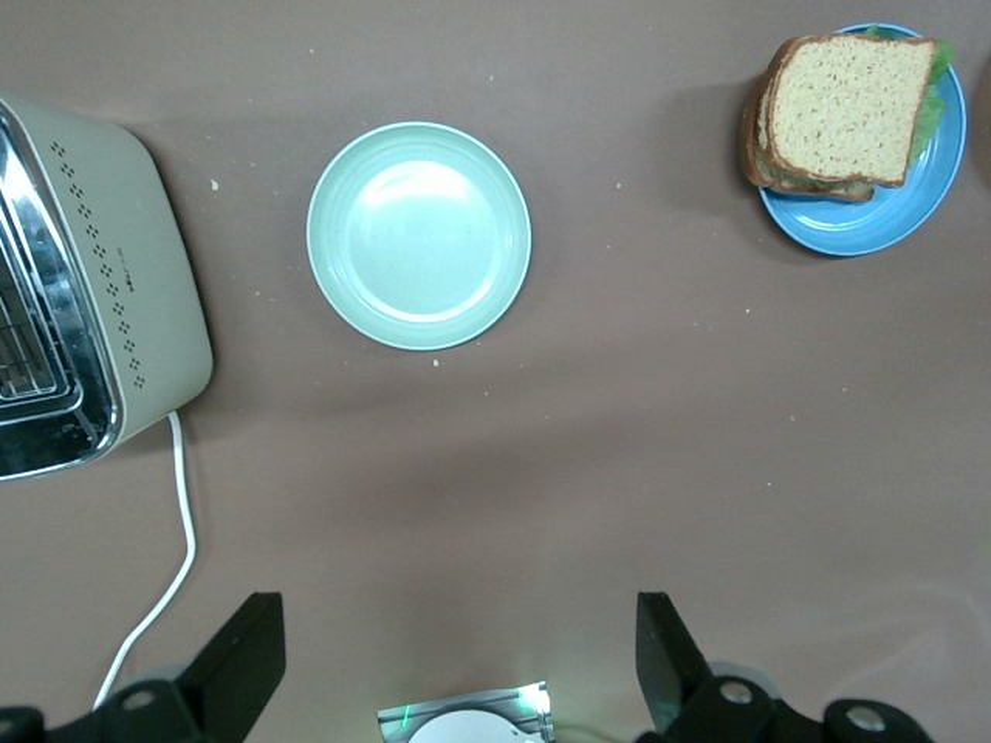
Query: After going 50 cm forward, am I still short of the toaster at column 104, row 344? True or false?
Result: false
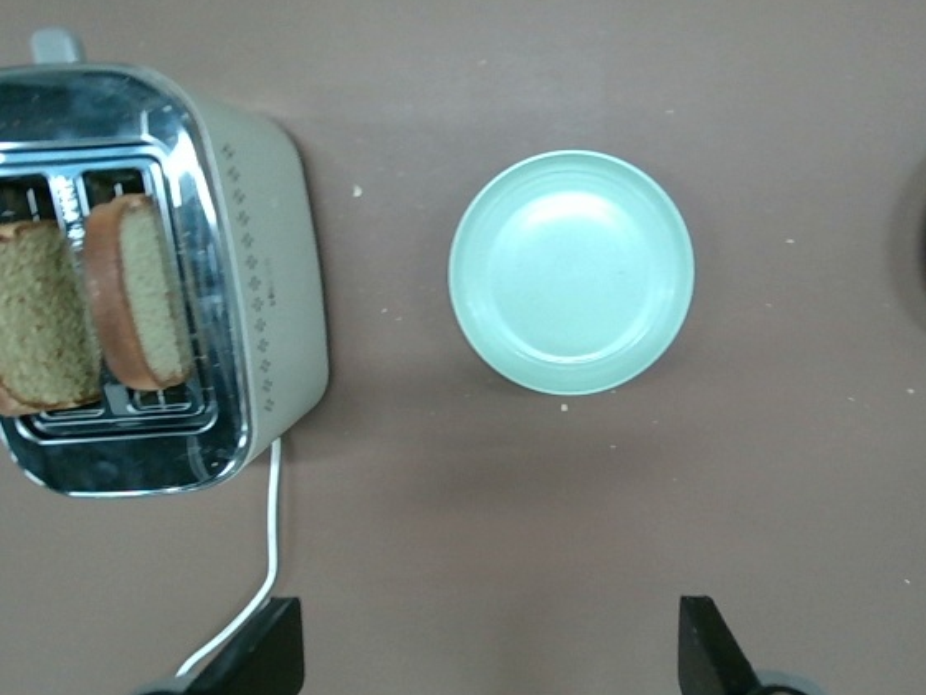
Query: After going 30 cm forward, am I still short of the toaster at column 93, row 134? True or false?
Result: false
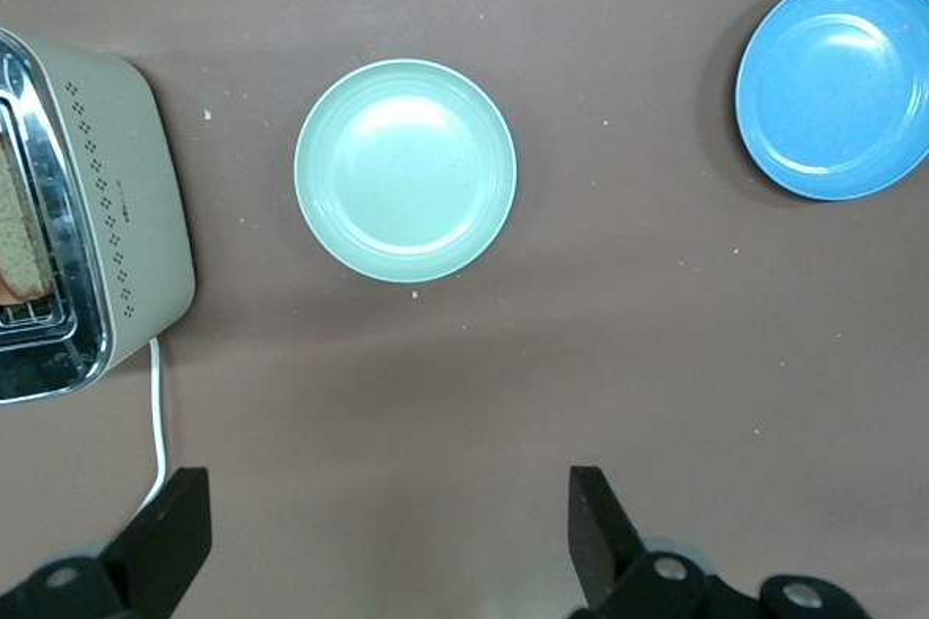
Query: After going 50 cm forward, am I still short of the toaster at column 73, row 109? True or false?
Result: false
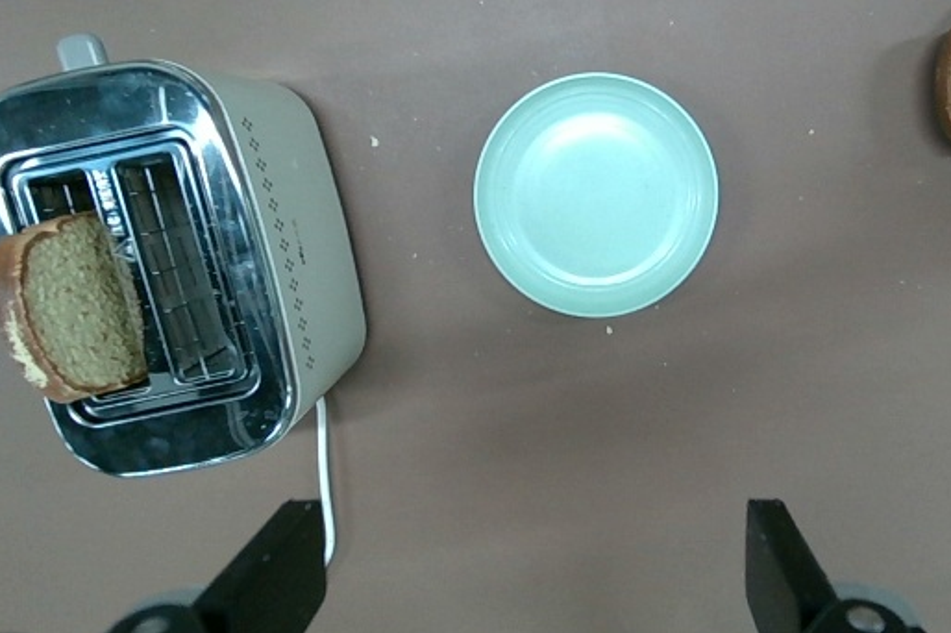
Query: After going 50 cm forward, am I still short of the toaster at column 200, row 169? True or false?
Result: false
